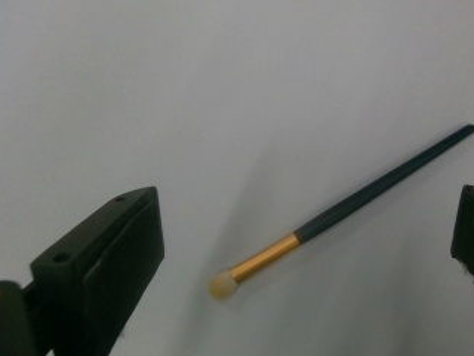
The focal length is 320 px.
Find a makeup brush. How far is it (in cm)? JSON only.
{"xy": [224, 282], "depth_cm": 15.8}
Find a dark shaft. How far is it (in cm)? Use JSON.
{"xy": [362, 196], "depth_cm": 15.8}
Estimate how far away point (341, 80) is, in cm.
17.0
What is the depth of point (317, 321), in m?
0.155
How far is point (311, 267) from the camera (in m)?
0.158
